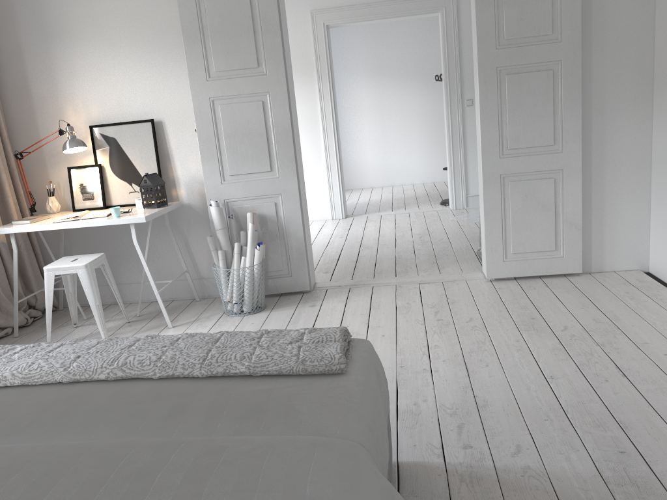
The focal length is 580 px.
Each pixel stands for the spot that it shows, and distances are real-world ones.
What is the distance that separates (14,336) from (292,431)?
3379 millimetres

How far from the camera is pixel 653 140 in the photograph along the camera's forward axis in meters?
3.90

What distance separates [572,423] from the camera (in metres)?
2.30

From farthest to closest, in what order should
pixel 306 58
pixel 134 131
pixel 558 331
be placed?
pixel 306 58 > pixel 134 131 > pixel 558 331

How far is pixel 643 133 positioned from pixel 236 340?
3.32 metres

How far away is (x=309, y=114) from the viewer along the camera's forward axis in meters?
7.09

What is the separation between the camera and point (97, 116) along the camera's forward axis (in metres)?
4.27

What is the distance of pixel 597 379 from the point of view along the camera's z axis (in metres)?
2.63

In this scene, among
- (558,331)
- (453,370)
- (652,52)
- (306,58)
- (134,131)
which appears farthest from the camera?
(306,58)

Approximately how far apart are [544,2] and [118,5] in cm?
290

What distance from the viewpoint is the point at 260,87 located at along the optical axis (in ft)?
13.2

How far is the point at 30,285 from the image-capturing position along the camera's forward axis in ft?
14.2

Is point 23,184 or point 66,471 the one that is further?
point 23,184

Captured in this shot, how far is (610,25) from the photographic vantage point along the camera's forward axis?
149 inches

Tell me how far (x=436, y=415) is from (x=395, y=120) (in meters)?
7.80

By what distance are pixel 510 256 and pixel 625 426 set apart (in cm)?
200

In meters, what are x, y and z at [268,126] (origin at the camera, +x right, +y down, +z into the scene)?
(-0.46, -0.86, 4.09)

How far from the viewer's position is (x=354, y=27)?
30.9 ft

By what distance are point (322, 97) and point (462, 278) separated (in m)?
3.56

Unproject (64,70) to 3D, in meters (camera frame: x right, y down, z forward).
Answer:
(-1.97, -1.29, 4.22)

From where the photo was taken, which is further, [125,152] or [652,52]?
[125,152]

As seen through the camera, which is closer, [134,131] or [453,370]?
[453,370]

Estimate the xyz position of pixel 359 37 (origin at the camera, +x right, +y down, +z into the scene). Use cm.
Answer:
(43, -345, 945)
